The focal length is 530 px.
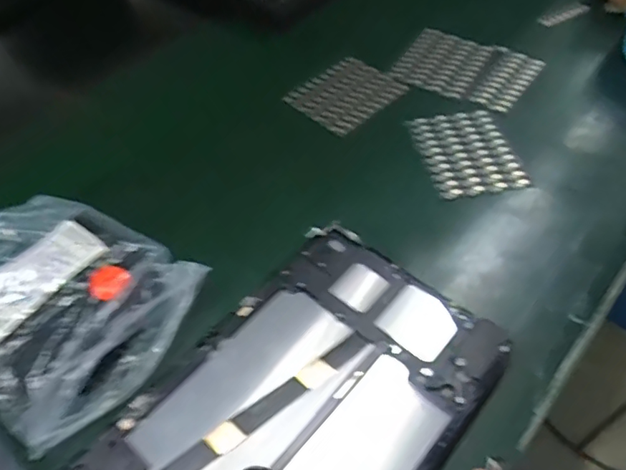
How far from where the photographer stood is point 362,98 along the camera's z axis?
0.51 meters

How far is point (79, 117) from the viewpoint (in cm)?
104.2

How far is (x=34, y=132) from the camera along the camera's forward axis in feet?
3.36

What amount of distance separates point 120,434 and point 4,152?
0.91 meters

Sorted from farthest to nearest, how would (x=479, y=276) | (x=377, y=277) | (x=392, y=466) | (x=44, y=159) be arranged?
(x=44, y=159)
(x=479, y=276)
(x=377, y=277)
(x=392, y=466)

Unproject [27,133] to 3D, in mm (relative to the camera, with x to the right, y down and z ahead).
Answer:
(-552, -196, 1024)

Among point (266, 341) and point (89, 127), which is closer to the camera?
point (266, 341)

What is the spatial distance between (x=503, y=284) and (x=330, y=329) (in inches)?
5.49

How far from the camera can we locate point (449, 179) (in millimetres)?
448

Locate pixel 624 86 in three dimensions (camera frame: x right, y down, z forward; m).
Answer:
(0.314, -0.150, 0.534)

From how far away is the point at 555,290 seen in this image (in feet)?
1.25

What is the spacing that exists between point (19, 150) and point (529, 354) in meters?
1.01

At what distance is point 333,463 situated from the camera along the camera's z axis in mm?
290

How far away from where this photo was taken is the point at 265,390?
0.31 meters

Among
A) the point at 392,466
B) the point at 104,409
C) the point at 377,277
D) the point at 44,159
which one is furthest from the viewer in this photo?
the point at 44,159

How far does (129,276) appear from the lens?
1.232 ft

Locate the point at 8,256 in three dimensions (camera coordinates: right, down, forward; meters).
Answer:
(-0.208, 0.014, 0.363)

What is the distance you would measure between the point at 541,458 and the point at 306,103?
85.3 centimetres

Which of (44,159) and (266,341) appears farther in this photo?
(44,159)

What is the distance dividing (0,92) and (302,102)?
0.74 m

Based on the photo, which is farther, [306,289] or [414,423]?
[306,289]

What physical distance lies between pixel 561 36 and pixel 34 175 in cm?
95.5

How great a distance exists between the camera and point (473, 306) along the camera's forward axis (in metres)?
0.38
